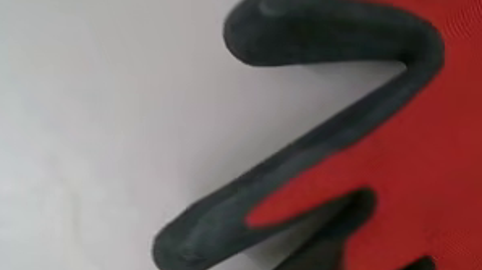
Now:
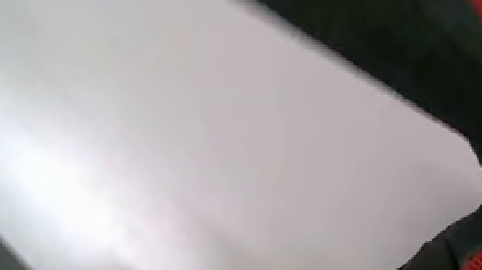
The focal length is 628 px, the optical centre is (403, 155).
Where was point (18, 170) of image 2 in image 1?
out of view
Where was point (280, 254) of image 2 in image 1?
out of view
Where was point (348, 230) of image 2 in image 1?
out of view
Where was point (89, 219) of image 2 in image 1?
out of view
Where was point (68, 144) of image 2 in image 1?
out of view
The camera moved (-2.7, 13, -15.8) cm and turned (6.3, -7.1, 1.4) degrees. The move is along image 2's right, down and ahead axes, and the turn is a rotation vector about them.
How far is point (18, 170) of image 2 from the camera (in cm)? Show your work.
In image 1: out of view, so can't triangulate
Depth ≈ 43.1 cm
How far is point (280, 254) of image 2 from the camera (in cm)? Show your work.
In image 1: out of view, so can't triangulate
Depth ≈ 37.2 cm
